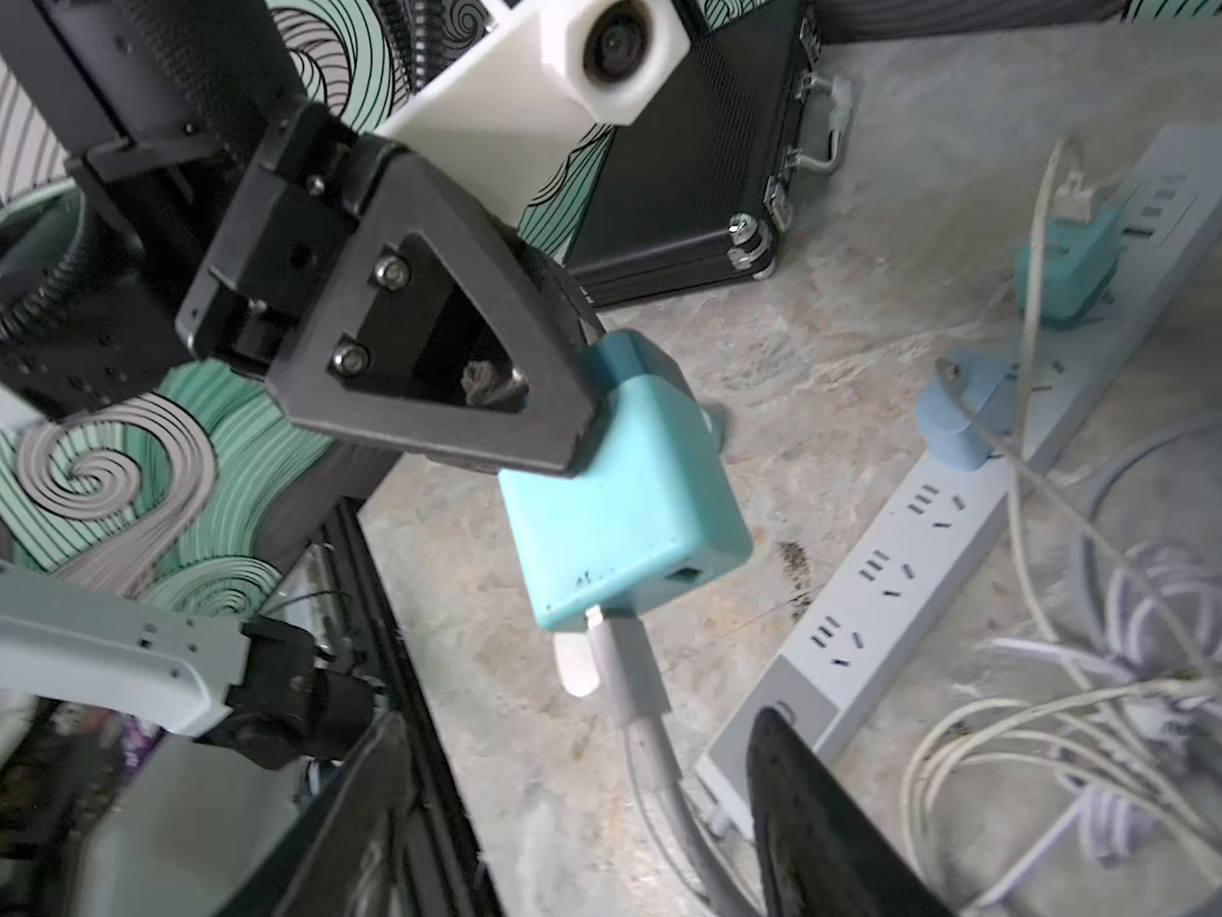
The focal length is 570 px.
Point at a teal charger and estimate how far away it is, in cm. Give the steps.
Pixel: (630, 532)
Opposite edges: (508, 512), (718, 442)
Span in the image = sqrt((718 - 508)**2 + (512 - 442)**2) = 221 px
Real span ~ 4.3 cm
Distance = focal length * real span / span in the image = 570 * 4.3 / 221 = 11.1 cm
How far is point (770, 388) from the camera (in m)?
0.433
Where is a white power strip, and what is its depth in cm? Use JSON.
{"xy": [919, 553], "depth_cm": 29.8}
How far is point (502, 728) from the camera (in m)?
0.432
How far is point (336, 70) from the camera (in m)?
0.577
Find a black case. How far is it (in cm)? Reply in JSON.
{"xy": [693, 169], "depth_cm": 52.6}
